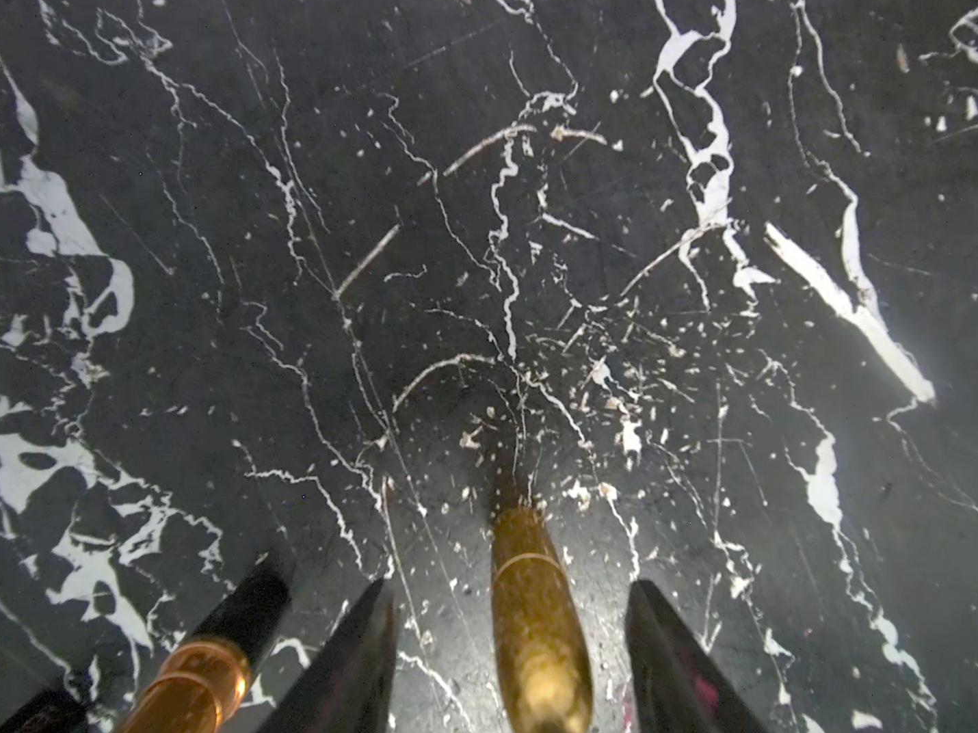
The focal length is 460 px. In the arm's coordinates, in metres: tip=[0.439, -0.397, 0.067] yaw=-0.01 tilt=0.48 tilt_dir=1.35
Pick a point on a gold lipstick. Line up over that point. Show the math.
Gold lipstick: at (539, 627)
Going straight down, the gripper lands at: (518, 606)
Offset right in the picture ≈ 0.003 m
Offset up in the picture ≈ 0.000 m
Picture right, in the arm's axes = (cos(yaw), sin(yaw)) = (cos(-0.01), sin(-0.01)) = (1.000, -0.010)
Picture up, in the arm's axes = (-sin(yaw), cos(yaw)) = (0.010, 1.000)
Move = offset right · picture right + offset up · picture up = 0.003 · (1.000, -0.010) + 0.000 · (0.010, 1.000) = (0.003, 0.000) m
Target = tip + move = (0.439, -0.397) + (0.003, 0.000) = (0.442, -0.397) m
Length of the move = √(0.003² + 0.000²) = 0.003 m
Lined up before the move (within 0.02 m)? 0.003 < 0.02, so yes
